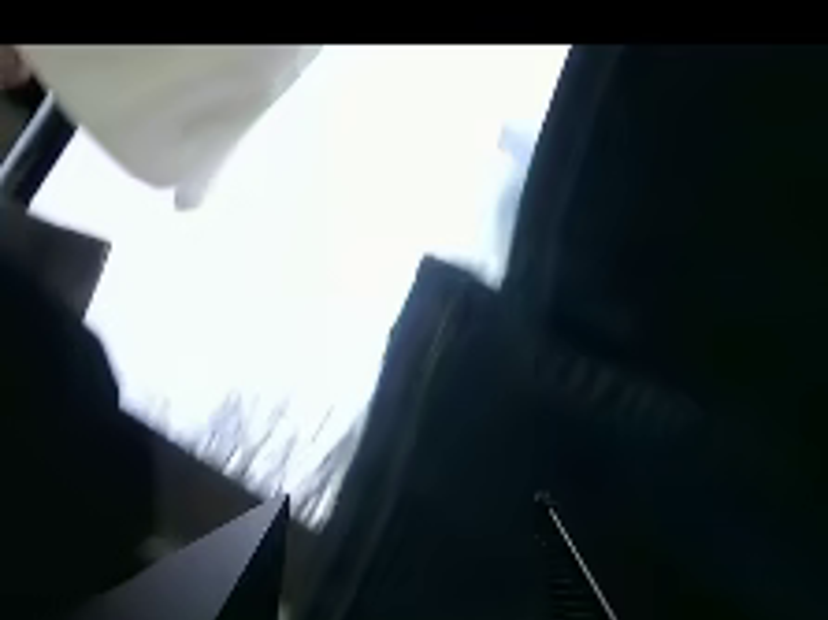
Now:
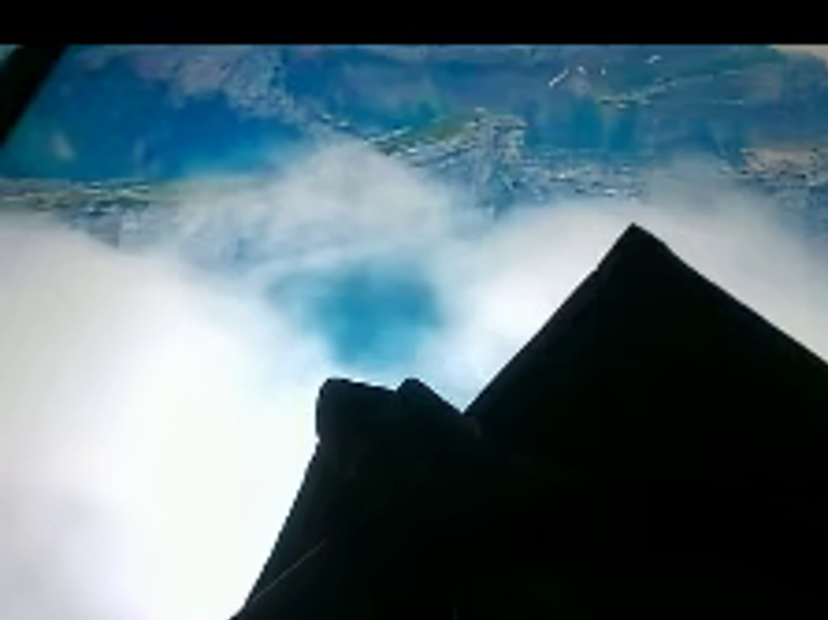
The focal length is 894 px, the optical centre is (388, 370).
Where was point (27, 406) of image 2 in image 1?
out of view
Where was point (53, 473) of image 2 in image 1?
out of view
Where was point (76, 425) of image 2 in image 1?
out of view
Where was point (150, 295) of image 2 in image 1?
out of view
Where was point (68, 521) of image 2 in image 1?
out of view
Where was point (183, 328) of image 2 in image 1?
out of view
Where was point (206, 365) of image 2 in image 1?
out of view
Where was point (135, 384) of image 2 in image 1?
out of view
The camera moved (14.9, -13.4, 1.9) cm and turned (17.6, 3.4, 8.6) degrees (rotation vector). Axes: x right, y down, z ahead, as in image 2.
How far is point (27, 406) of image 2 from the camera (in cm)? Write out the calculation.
Match in image 1: out of view, so can't triangulate
Estimated depth ≈ 40.8 cm
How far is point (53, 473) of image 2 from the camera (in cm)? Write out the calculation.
Match in image 1: out of view, so can't triangulate
Estimated depth ≈ 39.3 cm
